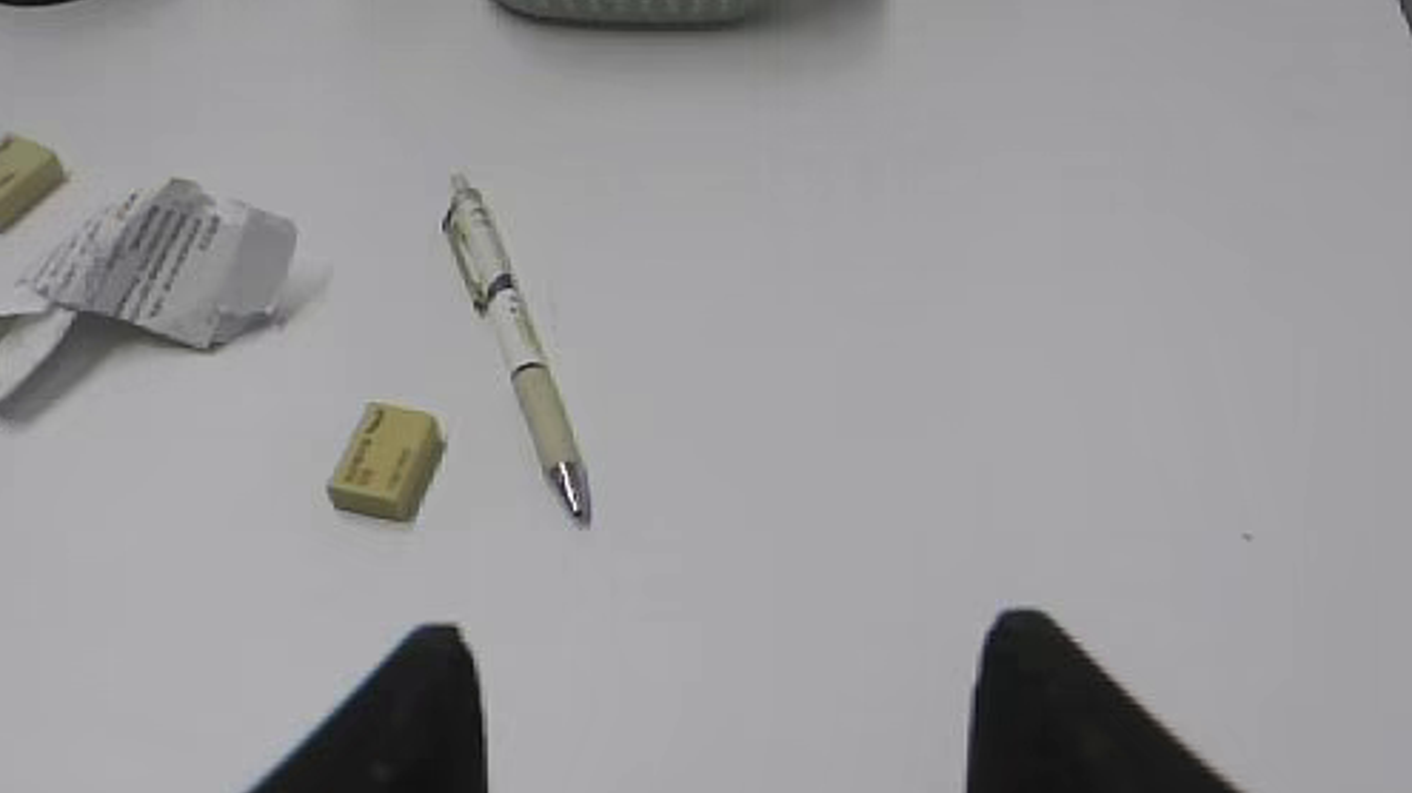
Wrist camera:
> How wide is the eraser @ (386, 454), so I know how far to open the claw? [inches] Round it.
approx. 1 inch
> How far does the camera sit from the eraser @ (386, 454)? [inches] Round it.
approx. 16 inches
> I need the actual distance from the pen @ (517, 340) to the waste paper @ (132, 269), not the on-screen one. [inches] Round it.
approx. 4 inches
